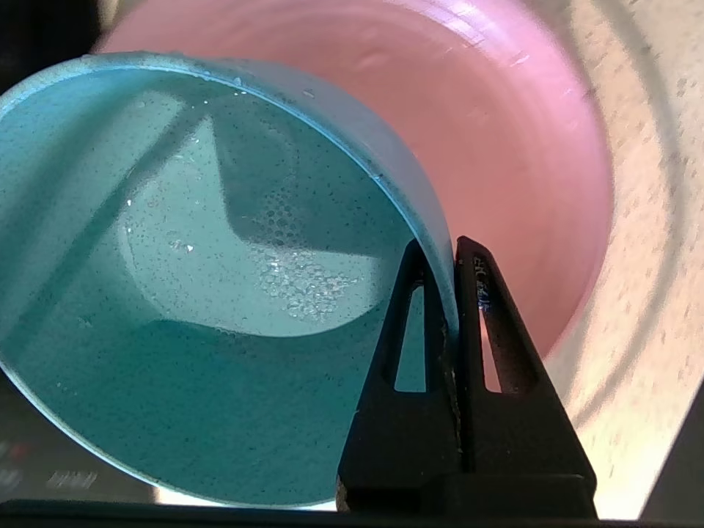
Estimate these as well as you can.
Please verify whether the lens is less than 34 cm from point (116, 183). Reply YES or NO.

YES.

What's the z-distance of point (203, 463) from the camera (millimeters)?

Around 175 mm.

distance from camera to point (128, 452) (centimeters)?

Around 17.0 cm.

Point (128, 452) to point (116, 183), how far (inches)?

Around 3.6 in.

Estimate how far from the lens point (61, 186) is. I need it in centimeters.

Around 15.7 cm.

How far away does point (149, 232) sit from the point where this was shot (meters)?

Around 0.184 m.

